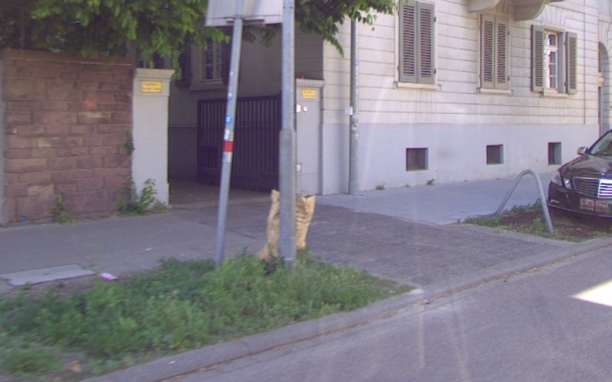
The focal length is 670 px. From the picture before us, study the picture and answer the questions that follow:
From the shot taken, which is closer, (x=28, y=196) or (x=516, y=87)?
(x=28, y=196)

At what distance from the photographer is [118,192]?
9.50 m

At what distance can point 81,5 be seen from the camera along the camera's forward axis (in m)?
7.75

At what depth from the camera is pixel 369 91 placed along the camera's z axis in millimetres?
12966

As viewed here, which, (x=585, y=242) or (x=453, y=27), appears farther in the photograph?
(x=453, y=27)

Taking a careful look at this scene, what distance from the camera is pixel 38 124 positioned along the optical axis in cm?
867

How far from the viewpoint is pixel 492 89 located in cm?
1582

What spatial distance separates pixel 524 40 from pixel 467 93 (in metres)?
2.85

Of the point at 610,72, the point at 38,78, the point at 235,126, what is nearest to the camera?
the point at 235,126

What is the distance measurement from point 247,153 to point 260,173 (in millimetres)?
591

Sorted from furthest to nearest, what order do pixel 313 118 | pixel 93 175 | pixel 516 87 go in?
pixel 516 87, pixel 313 118, pixel 93 175

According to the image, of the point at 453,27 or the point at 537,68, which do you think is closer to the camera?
the point at 453,27

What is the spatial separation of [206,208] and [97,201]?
169 centimetres

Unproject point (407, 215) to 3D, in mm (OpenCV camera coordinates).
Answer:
(1536, 332, 10275)

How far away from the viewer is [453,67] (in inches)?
584

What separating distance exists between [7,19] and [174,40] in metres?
2.41

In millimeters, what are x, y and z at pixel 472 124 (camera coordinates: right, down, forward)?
(3795, -1472, 15357)

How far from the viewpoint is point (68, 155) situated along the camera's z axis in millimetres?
8979

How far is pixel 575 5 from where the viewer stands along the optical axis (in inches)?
731

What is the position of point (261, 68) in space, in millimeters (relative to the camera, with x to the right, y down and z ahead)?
(-906, -2393, 13445)

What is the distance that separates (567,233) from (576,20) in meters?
11.4

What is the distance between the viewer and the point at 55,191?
890cm

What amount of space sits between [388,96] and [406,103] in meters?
0.61
